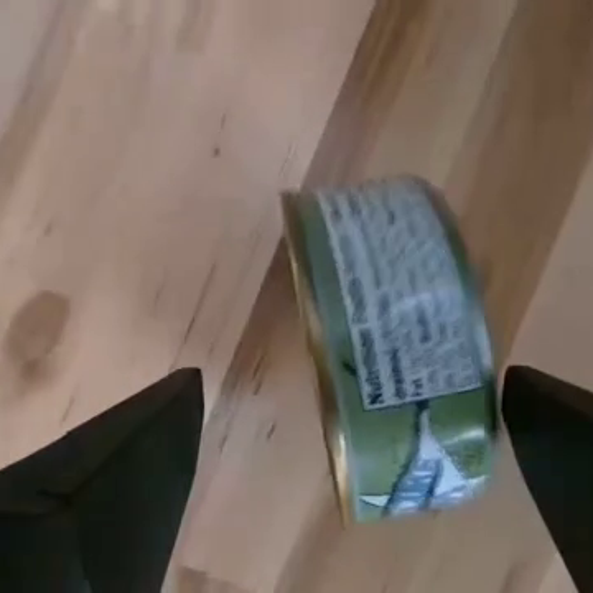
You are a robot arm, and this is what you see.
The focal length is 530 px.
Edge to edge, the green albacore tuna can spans 3.3 cm.
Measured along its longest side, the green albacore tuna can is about 6.9 cm.
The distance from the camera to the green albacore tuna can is 10.0 cm.
